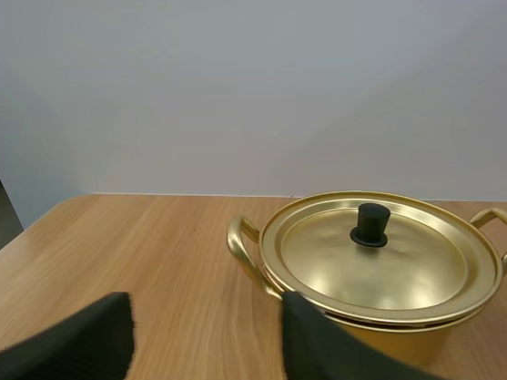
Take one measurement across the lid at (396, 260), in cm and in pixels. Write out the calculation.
True size ≈ 16.4 cm
Endpoints: (260, 243), (501, 273)
Apparent size = √((501 − 260)² + (273 − 243)²) = 243 px
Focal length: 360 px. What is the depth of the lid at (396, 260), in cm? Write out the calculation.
Depth = focal length × true size ÷ apparent size = 360 × 16.4 ÷ 243 = 24.3 cm
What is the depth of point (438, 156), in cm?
44.5
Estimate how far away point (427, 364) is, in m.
0.255
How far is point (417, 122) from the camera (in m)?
0.428
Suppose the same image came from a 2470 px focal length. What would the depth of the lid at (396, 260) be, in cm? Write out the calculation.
Depth = focal length × true size ÷ apparent size = 2470 × 16.4 ÷ 243 = 166.7 cm
